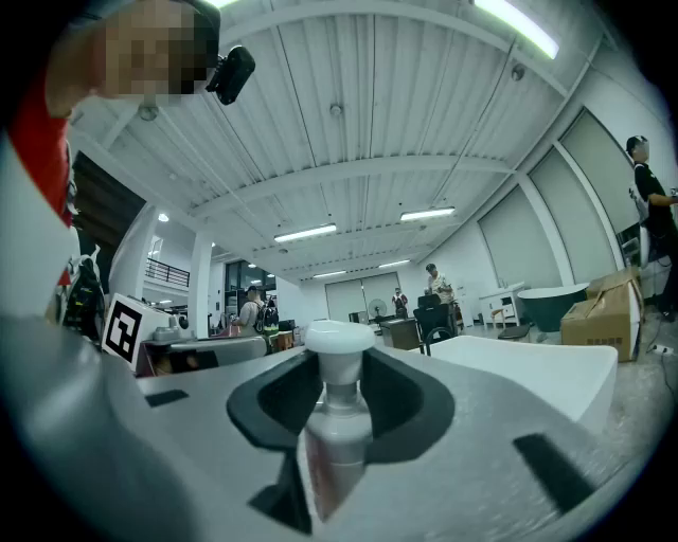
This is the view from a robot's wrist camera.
The depth of the point at (x=393, y=185) is 2.47 m.
In this photo, of the point at (x=305, y=227) and the point at (x=356, y=294), the one closer to the camera is the point at (x=305, y=227).
The z-distance from the camera to the point at (x=462, y=256) is 4.00 m.
Looking through the camera, the point at (x=462, y=327) is about 3.73 m away.
As the crow flies, the point at (x=393, y=185) to the point at (x=305, y=227) is 1.95 m.
